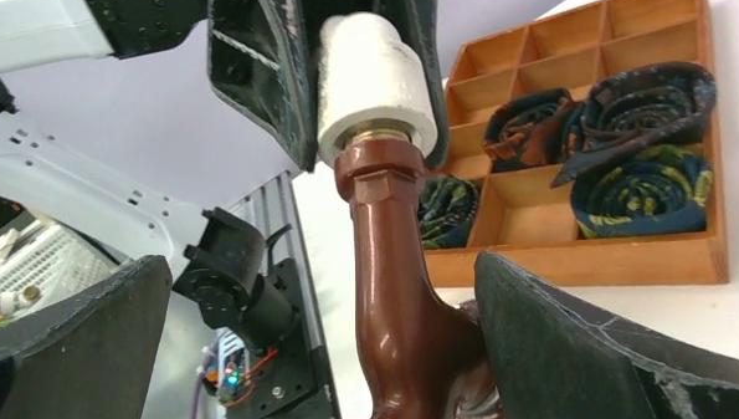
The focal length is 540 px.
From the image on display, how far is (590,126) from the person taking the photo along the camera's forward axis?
46.1 cm

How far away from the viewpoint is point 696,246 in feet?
1.179

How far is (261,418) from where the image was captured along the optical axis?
1.610 feet

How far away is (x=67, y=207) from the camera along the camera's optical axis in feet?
1.386

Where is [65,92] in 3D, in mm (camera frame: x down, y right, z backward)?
(-156, -406, -680)

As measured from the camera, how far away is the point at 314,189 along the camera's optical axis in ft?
2.430

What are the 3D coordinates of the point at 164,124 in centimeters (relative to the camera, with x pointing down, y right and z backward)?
(-12.0, -29.1, -73.9)

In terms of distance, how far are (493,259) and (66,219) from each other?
16.05 inches

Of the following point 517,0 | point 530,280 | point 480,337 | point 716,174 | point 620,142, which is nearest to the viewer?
point 530,280

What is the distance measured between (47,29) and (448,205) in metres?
0.328

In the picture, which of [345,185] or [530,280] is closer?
[530,280]

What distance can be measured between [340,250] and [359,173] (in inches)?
18.44

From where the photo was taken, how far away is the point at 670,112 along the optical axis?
1.498ft

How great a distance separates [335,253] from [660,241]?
34.2cm

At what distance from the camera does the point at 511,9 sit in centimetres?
76.2

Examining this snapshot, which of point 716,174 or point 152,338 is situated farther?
point 716,174

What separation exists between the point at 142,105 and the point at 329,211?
30.3cm

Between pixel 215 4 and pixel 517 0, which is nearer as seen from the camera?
pixel 215 4

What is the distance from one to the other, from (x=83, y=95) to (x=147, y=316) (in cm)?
67.5

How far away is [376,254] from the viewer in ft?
0.482

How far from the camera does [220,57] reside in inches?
8.33

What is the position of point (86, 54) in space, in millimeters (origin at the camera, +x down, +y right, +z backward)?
(-98, -179, -324)

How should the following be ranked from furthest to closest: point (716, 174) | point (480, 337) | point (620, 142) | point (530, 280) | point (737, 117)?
point (737, 117), point (620, 142), point (716, 174), point (480, 337), point (530, 280)
